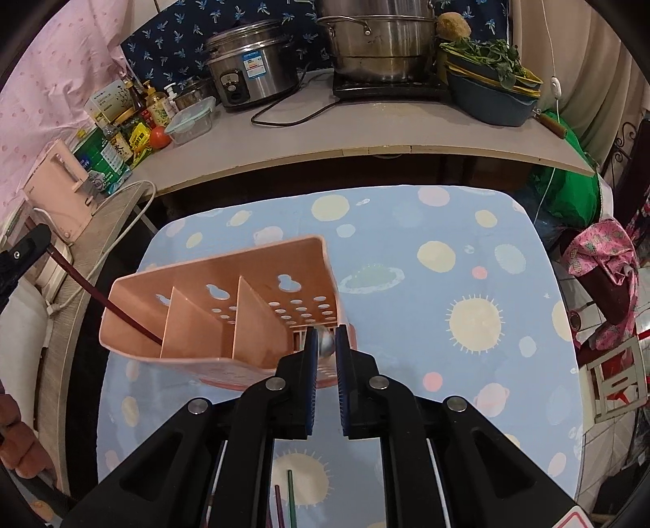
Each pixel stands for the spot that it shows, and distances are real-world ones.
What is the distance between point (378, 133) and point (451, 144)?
0.132 metres

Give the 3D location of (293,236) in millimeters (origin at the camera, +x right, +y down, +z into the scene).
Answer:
(-46, -49, 337)

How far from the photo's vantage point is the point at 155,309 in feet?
0.622

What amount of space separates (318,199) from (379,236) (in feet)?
0.383

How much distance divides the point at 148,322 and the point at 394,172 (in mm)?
538

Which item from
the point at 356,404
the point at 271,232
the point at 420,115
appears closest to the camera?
the point at 356,404

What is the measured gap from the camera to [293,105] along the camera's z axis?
0.534m

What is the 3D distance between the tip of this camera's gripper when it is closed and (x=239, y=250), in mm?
74

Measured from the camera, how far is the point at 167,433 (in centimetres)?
4.9

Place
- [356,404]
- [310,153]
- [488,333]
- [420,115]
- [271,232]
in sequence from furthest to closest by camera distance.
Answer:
[420,115]
[310,153]
[271,232]
[488,333]
[356,404]

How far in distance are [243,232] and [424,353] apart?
0.296 meters

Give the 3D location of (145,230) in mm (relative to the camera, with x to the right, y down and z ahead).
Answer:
(-465, -108, 516)

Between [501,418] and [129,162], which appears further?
[129,162]

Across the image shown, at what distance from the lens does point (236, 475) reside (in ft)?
0.131

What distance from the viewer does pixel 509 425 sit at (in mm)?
162

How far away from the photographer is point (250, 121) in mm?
524

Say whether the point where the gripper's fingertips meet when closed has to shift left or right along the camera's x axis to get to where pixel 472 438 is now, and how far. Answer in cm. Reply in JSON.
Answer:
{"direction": "right", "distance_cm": 3.7}

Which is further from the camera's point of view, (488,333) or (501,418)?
(488,333)

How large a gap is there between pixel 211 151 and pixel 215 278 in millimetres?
455

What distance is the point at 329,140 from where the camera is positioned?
1.319 feet

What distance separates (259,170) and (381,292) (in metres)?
0.372

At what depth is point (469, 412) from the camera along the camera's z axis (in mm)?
57

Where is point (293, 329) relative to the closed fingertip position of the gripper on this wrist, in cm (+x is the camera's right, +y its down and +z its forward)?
(-3.3, 1.6, 10.1)

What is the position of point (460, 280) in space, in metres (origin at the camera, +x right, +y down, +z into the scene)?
(0.152, 0.008, 0.258)

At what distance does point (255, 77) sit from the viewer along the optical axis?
1.608ft

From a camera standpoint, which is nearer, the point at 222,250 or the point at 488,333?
the point at 488,333

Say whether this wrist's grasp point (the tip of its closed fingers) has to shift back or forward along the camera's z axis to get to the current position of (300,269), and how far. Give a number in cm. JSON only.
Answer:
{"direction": "forward", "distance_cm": 2.8}
